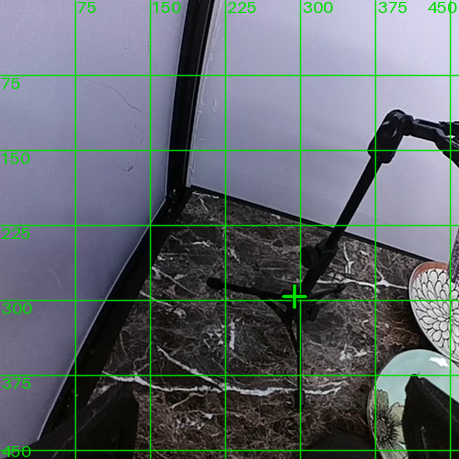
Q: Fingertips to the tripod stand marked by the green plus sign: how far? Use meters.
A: approx. 0.285 m
